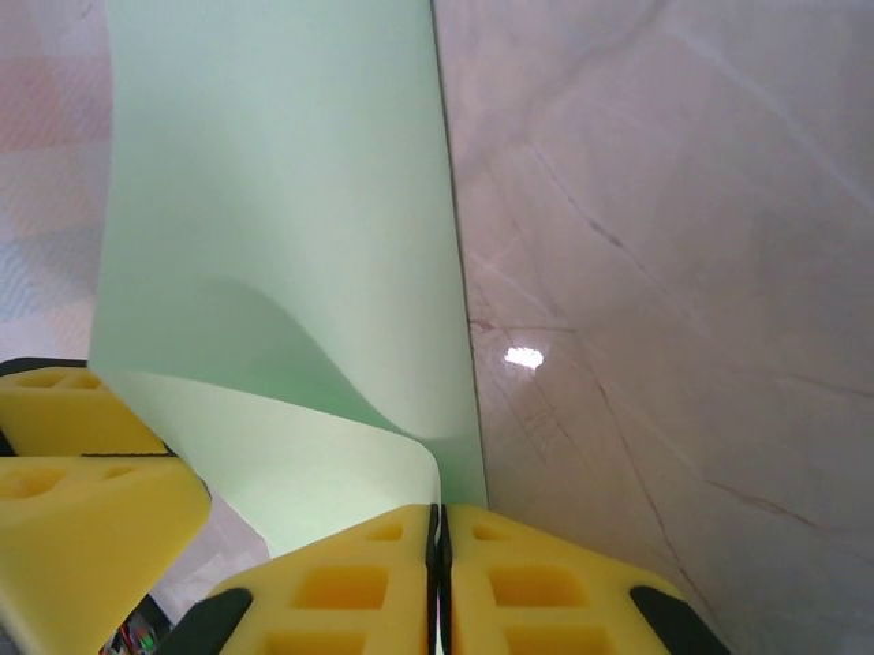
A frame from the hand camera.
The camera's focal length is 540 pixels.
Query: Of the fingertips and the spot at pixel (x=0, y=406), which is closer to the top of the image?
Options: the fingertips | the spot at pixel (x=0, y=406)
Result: the spot at pixel (x=0, y=406)
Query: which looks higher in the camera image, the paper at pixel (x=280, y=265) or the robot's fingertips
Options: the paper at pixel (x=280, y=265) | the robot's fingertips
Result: the paper at pixel (x=280, y=265)
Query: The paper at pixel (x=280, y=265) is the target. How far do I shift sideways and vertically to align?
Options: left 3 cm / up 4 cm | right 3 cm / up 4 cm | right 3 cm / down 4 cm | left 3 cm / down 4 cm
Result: left 3 cm / up 4 cm
